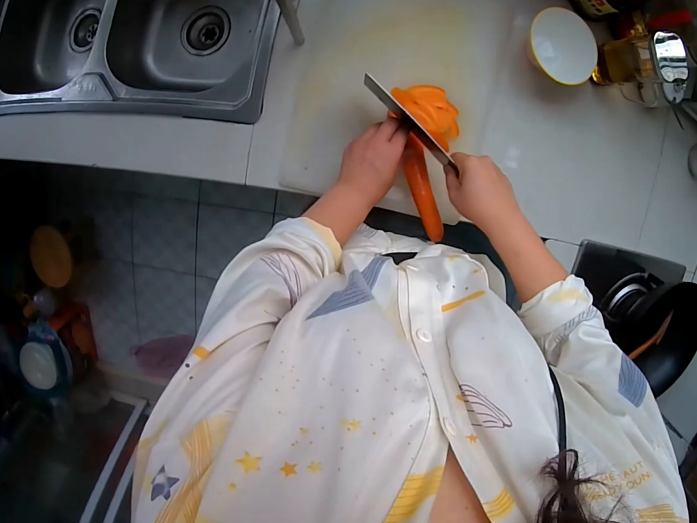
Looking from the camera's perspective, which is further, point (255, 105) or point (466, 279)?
point (255, 105)

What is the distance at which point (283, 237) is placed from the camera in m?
0.357

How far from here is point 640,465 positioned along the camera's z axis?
0.176 meters

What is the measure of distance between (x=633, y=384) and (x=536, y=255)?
181mm

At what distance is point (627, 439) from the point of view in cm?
20.0

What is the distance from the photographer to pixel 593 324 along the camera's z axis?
0.344 m

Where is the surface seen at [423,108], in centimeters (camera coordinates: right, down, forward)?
(10.6, -22.1, 50.1)

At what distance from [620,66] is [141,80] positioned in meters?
0.888

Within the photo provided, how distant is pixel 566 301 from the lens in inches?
13.92

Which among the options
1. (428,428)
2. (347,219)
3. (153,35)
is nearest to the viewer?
(428,428)

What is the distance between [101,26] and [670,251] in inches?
50.26

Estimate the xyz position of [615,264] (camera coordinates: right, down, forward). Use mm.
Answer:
(575, 9, 661)

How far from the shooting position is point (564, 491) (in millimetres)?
168

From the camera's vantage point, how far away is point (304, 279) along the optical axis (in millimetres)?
354

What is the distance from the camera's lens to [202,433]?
0.189 m

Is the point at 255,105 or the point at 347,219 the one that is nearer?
the point at 347,219

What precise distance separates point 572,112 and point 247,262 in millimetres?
594

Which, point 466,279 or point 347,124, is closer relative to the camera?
point 466,279

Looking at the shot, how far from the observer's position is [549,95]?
1.751ft

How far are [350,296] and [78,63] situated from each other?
0.846m

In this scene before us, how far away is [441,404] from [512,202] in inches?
10.40

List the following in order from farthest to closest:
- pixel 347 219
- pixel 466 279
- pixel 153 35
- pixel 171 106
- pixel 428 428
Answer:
pixel 153 35 → pixel 171 106 → pixel 347 219 → pixel 466 279 → pixel 428 428

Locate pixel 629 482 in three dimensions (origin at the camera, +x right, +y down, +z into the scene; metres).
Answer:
(0.193, 0.160, 0.173)
